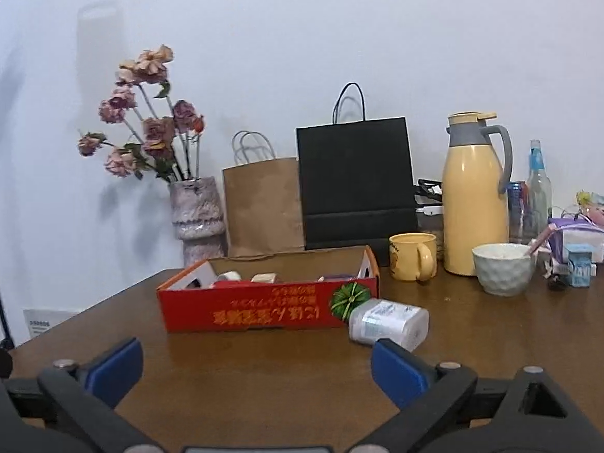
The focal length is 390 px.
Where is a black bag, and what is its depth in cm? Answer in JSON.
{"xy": [356, 184], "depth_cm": 81.8}
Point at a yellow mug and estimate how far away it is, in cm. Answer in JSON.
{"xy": [412, 256], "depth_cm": 68.2}
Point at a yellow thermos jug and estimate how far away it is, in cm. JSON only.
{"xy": [477, 194], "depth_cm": 62.4}
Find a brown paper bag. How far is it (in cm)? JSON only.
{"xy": [262, 205], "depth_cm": 93.7}
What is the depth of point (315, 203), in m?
0.855
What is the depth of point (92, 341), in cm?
58.3
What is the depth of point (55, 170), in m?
1.192
